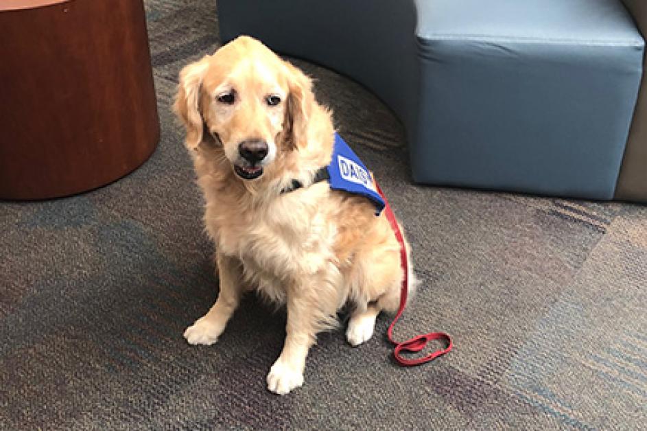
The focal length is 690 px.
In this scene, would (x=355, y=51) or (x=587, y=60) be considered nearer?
(x=587, y=60)

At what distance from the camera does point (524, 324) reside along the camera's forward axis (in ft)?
6.00

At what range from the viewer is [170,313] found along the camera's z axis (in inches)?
72.3

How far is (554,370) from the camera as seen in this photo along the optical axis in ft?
5.59

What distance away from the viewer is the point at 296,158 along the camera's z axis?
1.51m

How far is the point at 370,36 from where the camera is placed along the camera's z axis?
2.72 metres

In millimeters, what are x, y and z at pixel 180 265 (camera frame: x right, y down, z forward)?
(-415, 146, 2002)

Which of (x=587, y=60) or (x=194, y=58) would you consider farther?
(x=194, y=58)

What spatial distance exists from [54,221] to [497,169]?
1.42 metres

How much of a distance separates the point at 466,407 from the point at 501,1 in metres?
1.32

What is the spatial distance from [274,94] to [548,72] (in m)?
1.05

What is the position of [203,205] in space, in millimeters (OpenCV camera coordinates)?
(-372, -31, 2143)

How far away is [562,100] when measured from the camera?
83.3 inches

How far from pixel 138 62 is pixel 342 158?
0.99 m

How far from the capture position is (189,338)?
1.74 metres

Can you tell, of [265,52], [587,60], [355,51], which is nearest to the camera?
[265,52]

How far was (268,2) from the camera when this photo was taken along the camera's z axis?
9.89 feet

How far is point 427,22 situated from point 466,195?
58 cm

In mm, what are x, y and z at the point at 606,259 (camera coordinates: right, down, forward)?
(841, 131, 2053)

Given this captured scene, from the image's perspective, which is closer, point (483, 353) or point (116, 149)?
point (483, 353)

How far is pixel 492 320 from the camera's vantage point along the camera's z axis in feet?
6.03

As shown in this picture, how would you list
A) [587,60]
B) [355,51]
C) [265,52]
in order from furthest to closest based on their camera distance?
1. [355,51]
2. [587,60]
3. [265,52]

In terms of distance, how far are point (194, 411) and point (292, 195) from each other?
54 cm
